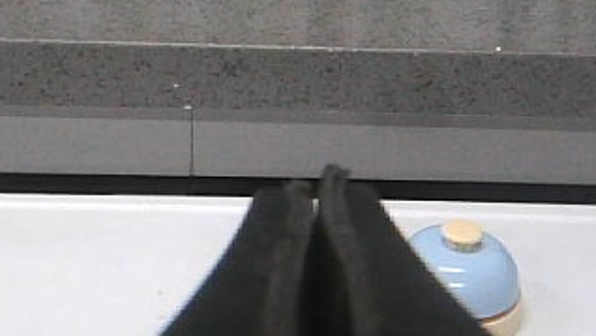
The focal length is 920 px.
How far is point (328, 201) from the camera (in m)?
0.118
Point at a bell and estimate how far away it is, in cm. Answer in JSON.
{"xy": [465, 274], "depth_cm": 42.5}
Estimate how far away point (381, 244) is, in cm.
10.3
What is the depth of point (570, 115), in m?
0.528
